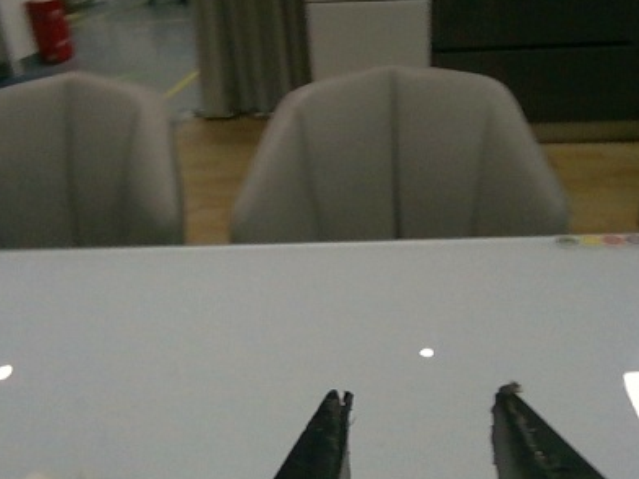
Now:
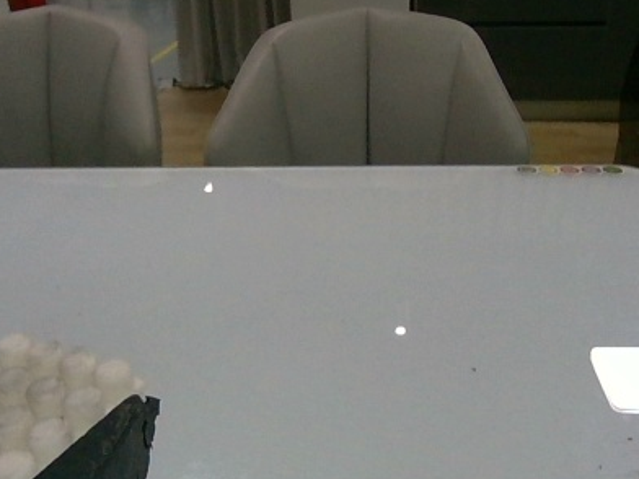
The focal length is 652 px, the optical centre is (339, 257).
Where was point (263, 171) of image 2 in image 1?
[289, 247]
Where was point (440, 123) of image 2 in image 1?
[472, 184]
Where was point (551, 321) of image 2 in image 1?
[605, 439]
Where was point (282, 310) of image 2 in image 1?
hidden
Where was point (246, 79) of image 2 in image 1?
[270, 146]
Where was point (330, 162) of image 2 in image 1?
[357, 227]
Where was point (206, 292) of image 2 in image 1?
[234, 404]
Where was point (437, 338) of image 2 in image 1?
[482, 462]
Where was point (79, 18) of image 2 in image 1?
[98, 87]
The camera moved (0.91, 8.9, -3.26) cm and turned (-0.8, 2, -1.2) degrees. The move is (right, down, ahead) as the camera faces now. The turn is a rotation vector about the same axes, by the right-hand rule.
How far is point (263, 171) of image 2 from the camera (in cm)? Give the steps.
In image 1: (289, 247)
Lens distortion: small
Without the rotation = (289, 247) rotated by (0.8, -2, 1.2) degrees = (266, 237)
Shift in y = 237 - 171 = 66 px
Pixels from centre = 237 - 257 = -20 px
Depth = (focal length · move down - pixels from centre · move ahead) / shift = (652 · 8.9 - (-20) · (-3.26)) / 66 = (5802.8 - 65.2) / 66 = 5737.6 / 66 = 86.9 cm
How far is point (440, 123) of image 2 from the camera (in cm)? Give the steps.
In image 1: (472, 184)
Lens distortion: small
Without the rotation = (472, 184) rotated by (0.8, -2, 1.2) degrees = (450, 178)
Shift in y = 178 - 123 = 55 px
Pixels from centre = 178 - 257 = -79 px
Depth = (focal length · move down - pixels from centre · move ahead) / shift = (652 · 8.9 - (-79) · (-3.26)) / 55 = (5802.8 - 257.54) / 55 = 5545.26 / 55 = 100.8 cm
